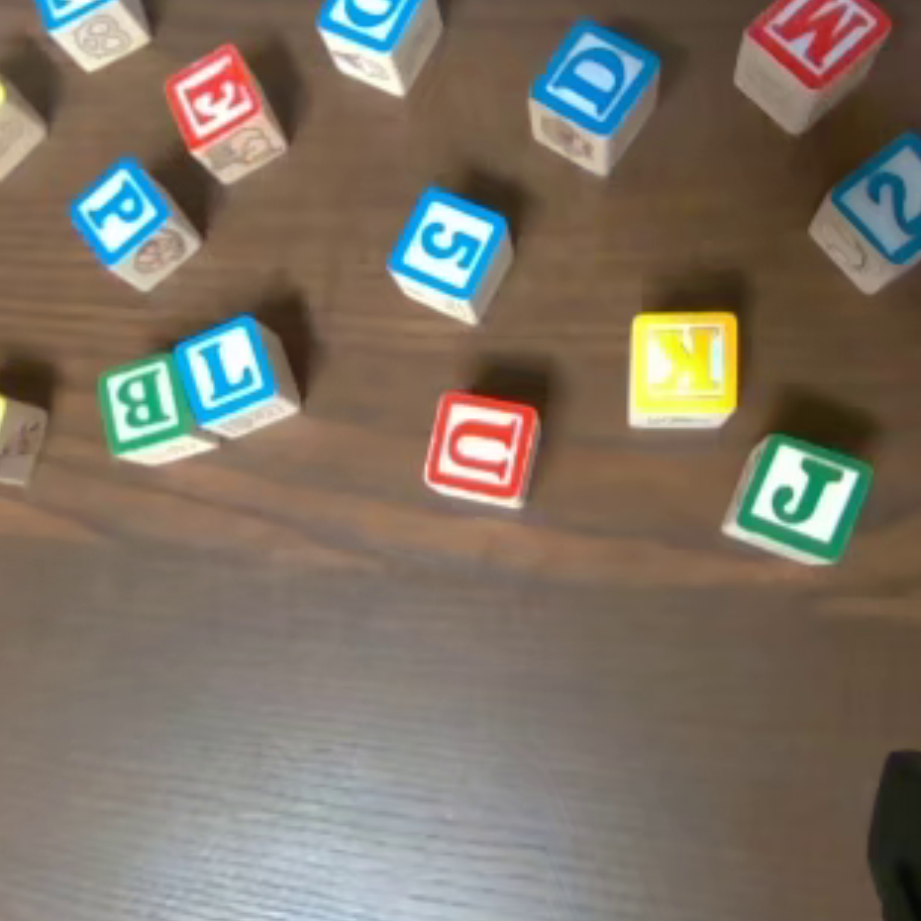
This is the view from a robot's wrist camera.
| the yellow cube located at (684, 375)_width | 0.030 m. |
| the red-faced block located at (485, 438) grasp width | 0.032 m. |
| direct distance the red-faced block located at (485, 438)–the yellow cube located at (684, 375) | 0.062 m. |
